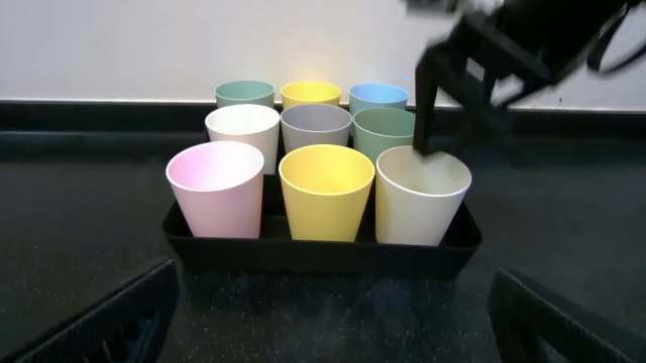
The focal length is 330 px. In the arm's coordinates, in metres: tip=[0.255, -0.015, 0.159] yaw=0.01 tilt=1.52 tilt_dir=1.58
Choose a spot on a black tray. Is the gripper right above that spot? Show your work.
Black tray: pixel (314, 251)
Spot straight below the gripper: below the picture
Gap right in the picture ≈ -0.006 m
Gap up in the picture ≈ 0.133 m
Picture right, in the arm's axes = (cos(yaw), sin(yaw)) = (cos(0.01), sin(0.01)) = (1.000, 0.010)
Picture up, in the arm's axes = (-sin(yaw), cos(yaw)) = (-0.010, 1.000)
Move = gap right × picture right + gap up × picture up = -0.006 × (1.000, 0.010) + 0.133 × (-0.010, 1.000) = (-0.007, 0.133) m
Target = tip + move = (0.255, -0.015) + (-0.007, 0.133) = (0.248, 0.118) m
Length of the move = √((-0.007)² + 0.133²) = 0.133 m
Lined up (within 0.02 m)? 0.133 ≥ 0.02, so no
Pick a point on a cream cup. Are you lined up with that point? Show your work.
Cream cup: pixel (422, 197)
Spot straight below the gripper: below the picture
Gap right in the picture ≈ 0.069 m
Gap up in the picture ≈ 0.137 m
Picture right, in the arm's axes = (cos(yaw), sin(yaw)) = (cos(0.01), sin(0.01)) = (1.000, 0.010)
Picture up, in the arm's axes = (-sin(yaw), cos(yaw)) = (-0.010, 1.000)
Move = gap right × picture right + gap up × picture up = 0.069 × (1.000, 0.010) + 0.137 × (-0.010, 1.000) = (0.068, 0.138) m
Target = tip + move = (0.255, -0.015) + (0.068, 0.138) = (0.323, 0.123) m
Length of the move = √(0.068² + 0.138²) = 0.154 m
Lined up (within 0.02 m)? 0.154 ≥ 0.02, so no
